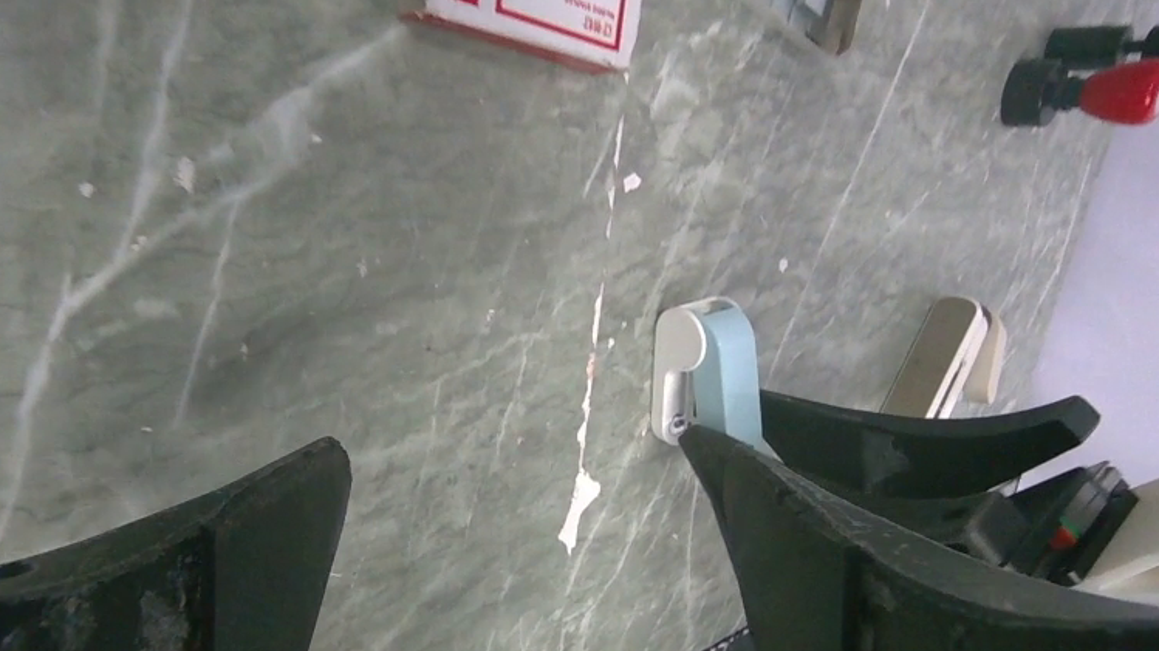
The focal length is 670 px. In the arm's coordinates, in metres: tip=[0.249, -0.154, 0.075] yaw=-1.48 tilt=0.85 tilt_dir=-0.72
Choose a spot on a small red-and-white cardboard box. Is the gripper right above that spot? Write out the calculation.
Small red-and-white cardboard box: at (577, 31)
Going straight down, the gripper lands at: (388, 366)
Gap right in the picture ≈ 0.056 m
Gap up in the picture ≈ 0.095 m
Picture right, in the arm's axes = (cos(yaw), sin(yaw)) = (cos(-1.48), sin(-1.48)) = (0.091, -0.996)
Picture up, in the arm's axes = (-sin(yaw), cos(yaw)) = (0.996, 0.091)
Move = gap right × picture right + gap up × picture up = 0.056 × (0.091, -0.996) + 0.095 × (0.996, 0.091) = (0.100, -0.047) m
Goal = tip + move = (0.249, -0.154) + (0.100, -0.047) = (0.349, -0.201) m
Distance to move = √(0.100² + (-0.047)²) = 0.110 m
Lined up (within 0.02 m)? 0.110 ≥ 0.02, so no
